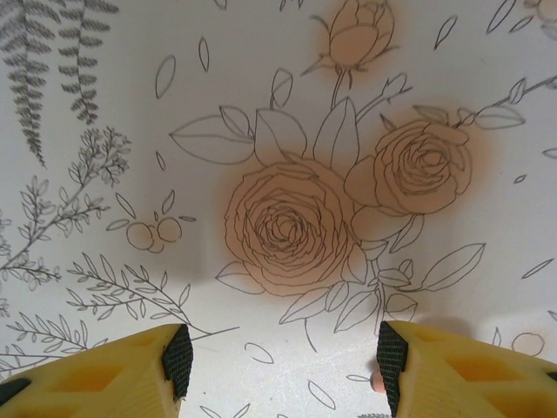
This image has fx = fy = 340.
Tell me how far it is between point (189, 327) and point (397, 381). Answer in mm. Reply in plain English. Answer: My estimate is 67mm.
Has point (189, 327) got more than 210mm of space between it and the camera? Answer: No
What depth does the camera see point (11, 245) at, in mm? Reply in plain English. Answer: Estimated at 118mm.
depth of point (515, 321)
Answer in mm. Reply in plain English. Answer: That's 98mm.
